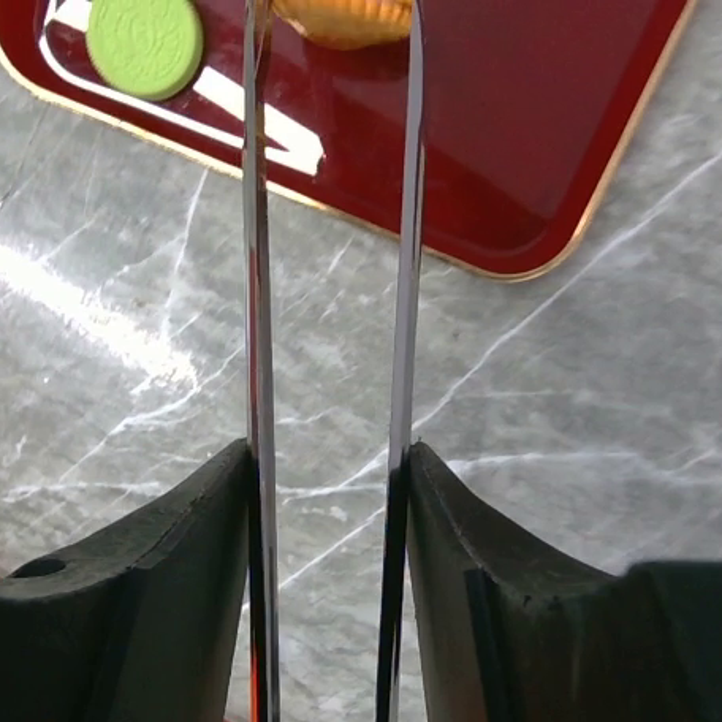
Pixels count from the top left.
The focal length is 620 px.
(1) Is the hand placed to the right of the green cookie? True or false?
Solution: true
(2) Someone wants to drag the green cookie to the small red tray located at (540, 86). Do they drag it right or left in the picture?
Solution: right
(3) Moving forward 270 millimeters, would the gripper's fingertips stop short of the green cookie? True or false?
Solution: false
